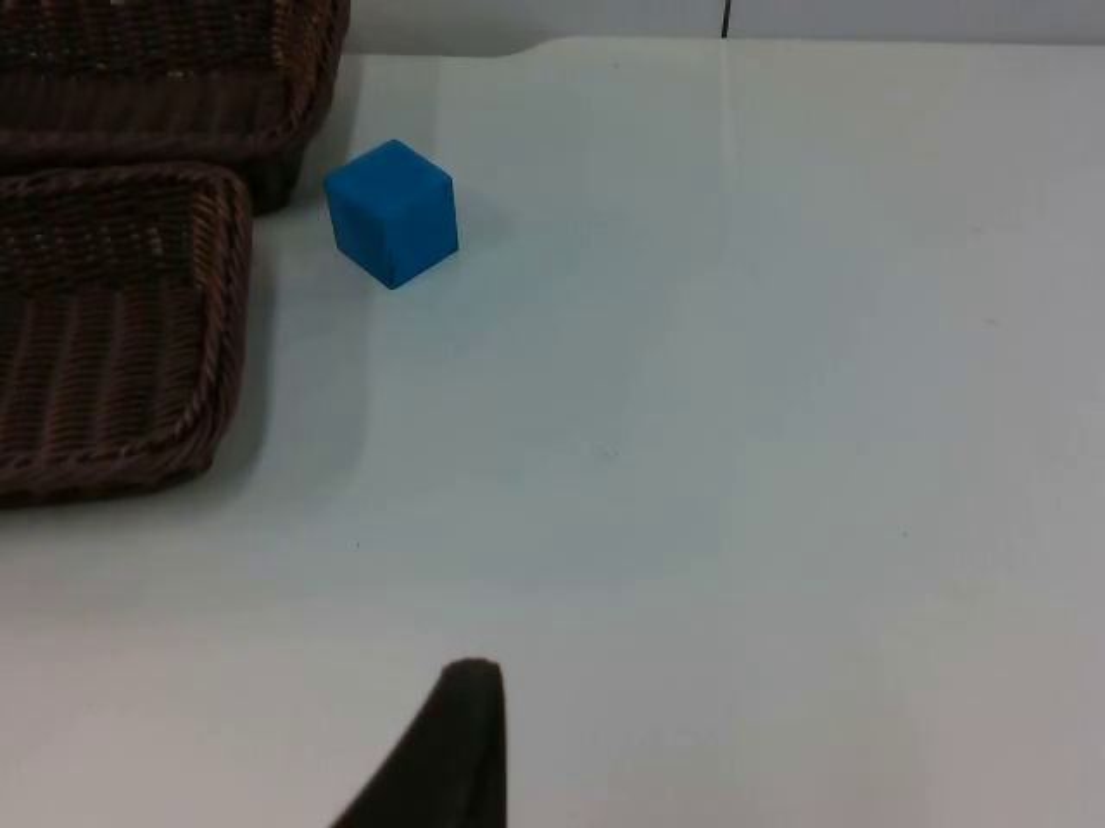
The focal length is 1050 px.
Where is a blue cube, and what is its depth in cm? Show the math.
Location: (394, 211)
Opposite edges: (361, 154), (426, 268)
Span in the image = sqrt((426 - 361)^2 + (268 - 154)^2) = 131 px
True span ≈ 6.8 cm
Distance = focal length * true span / span in the image = 1050 * 6.8 / 131 = 54.5 cm
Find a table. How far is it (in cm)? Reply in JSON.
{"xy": [777, 433], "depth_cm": 50.2}
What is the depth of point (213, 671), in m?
0.425
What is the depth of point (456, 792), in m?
0.084
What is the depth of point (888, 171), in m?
0.632
